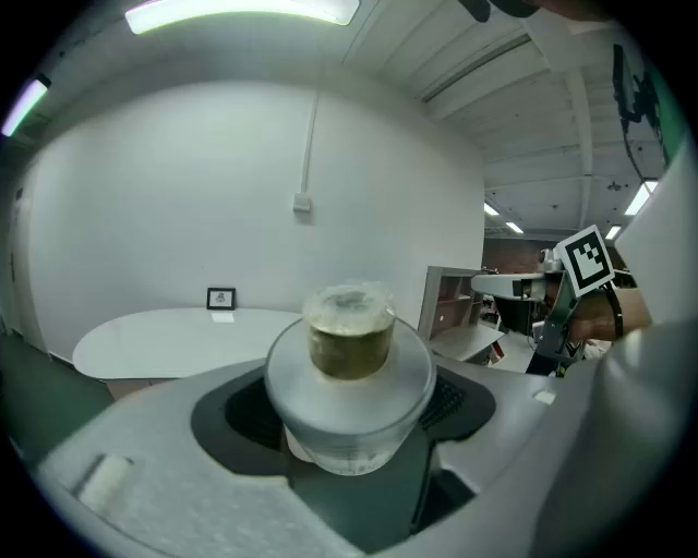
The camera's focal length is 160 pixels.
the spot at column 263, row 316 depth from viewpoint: 75.9 centimeters
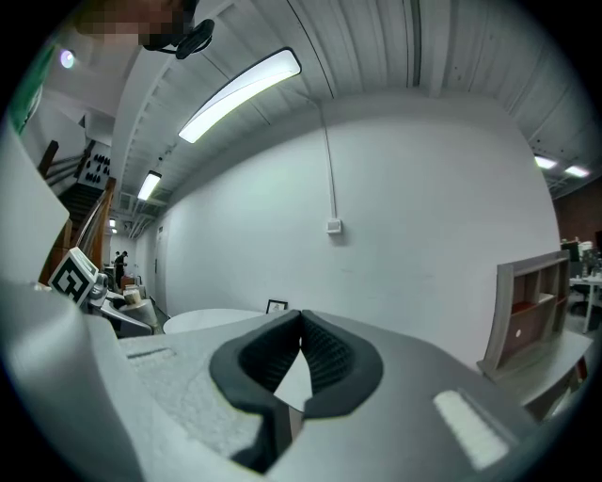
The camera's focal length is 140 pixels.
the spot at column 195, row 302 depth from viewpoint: 138.7 centimeters
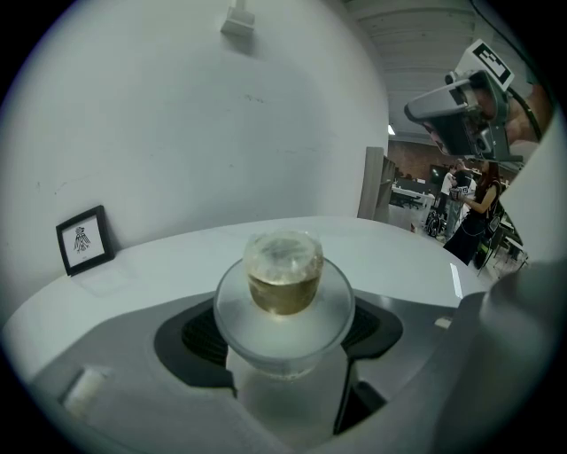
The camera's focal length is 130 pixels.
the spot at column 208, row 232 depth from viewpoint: 26.9 centimeters
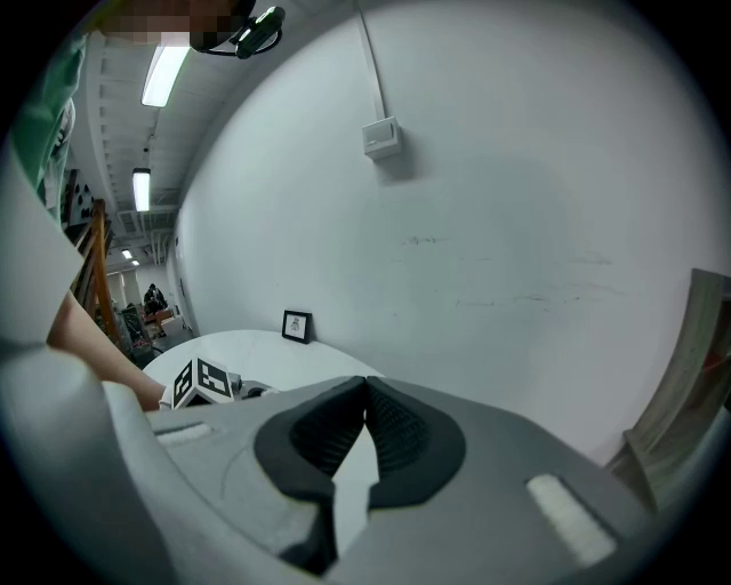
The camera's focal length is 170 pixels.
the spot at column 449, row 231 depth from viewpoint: 35.5 centimeters
